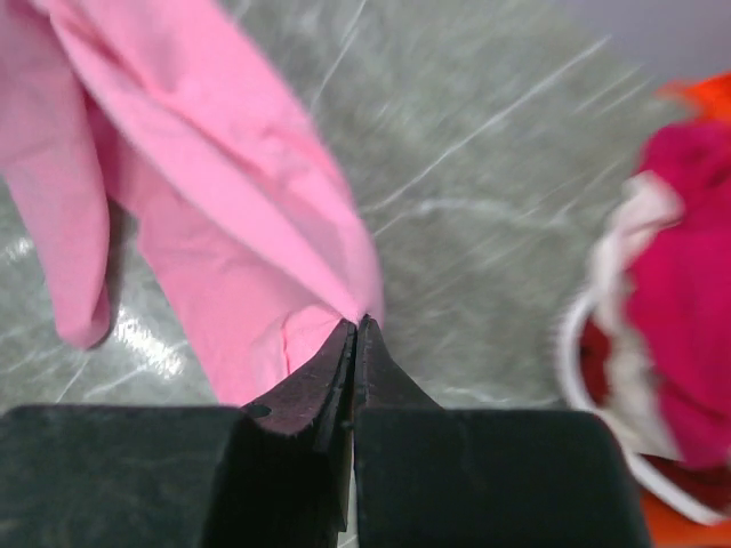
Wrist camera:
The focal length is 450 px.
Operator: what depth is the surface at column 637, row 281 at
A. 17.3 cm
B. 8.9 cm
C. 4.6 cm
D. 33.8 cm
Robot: D. 33.8 cm
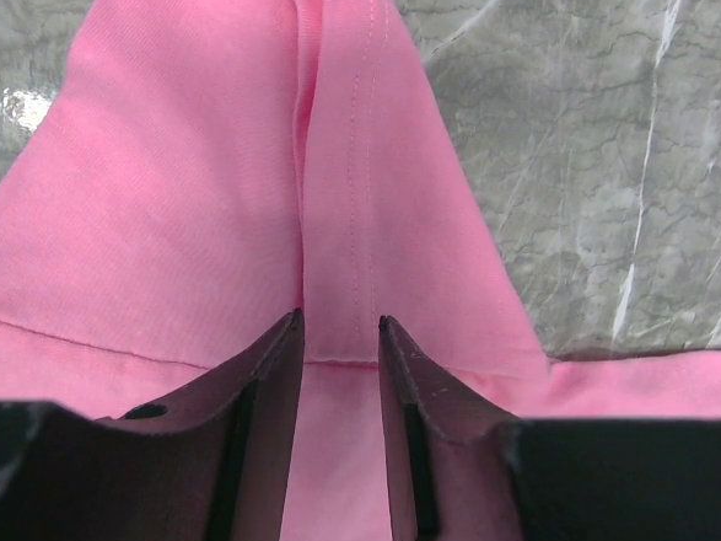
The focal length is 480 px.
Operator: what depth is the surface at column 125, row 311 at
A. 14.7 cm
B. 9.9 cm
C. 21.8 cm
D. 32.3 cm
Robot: A. 14.7 cm
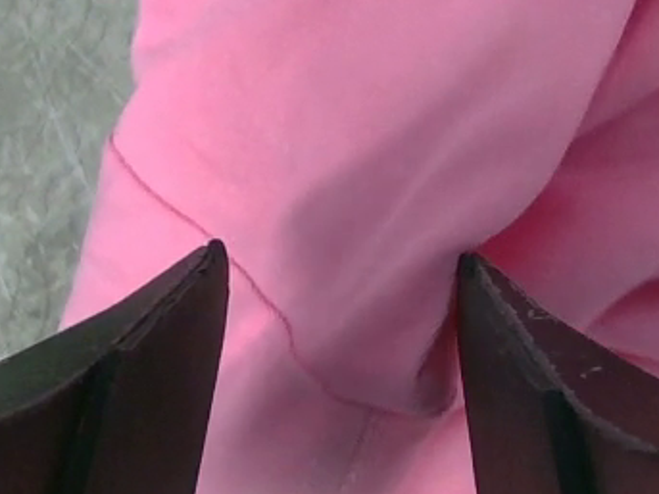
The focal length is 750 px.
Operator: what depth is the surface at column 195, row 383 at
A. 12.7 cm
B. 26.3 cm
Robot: A. 12.7 cm
